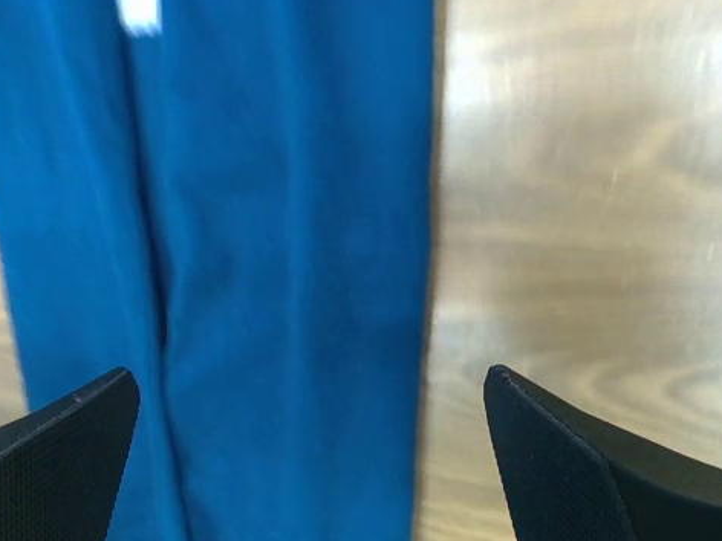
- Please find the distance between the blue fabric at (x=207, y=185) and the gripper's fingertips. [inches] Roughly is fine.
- 4 inches
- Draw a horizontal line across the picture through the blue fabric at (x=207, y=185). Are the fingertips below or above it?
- below
